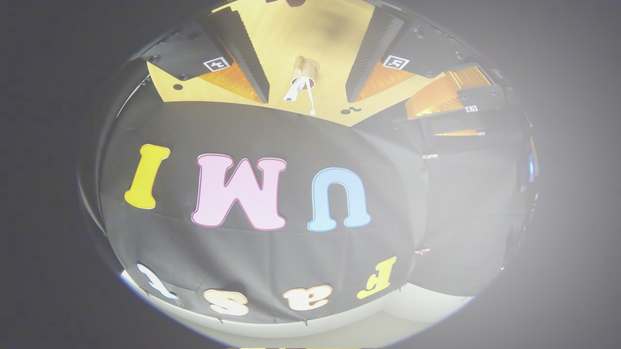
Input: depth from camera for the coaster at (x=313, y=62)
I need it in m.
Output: 0.411 m
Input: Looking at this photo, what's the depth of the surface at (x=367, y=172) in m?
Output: 0.807 m
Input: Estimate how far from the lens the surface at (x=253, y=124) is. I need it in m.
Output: 0.630 m
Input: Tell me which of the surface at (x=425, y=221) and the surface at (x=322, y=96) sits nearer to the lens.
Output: the surface at (x=322, y=96)
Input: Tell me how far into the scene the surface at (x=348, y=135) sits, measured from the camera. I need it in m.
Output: 0.876 m
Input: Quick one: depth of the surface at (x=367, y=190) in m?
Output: 0.746 m
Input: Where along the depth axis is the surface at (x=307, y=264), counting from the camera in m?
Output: 0.525 m
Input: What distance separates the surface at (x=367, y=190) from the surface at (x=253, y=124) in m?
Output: 0.652 m
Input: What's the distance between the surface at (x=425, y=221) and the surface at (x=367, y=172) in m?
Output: 0.570 m
